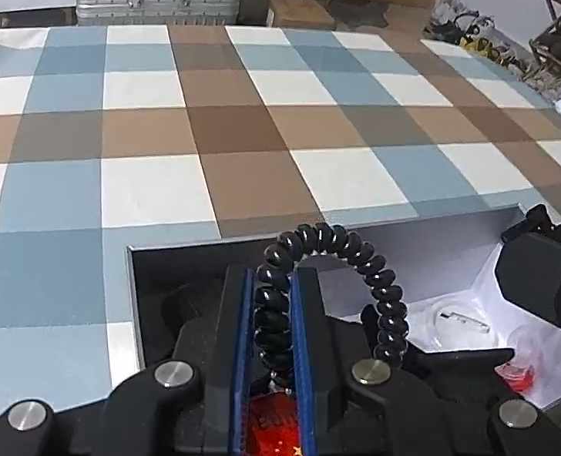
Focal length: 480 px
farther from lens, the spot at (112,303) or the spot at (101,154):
the spot at (101,154)
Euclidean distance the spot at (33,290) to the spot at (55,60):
0.26 meters
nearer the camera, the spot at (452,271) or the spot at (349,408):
the spot at (349,408)
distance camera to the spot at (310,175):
0.31 meters
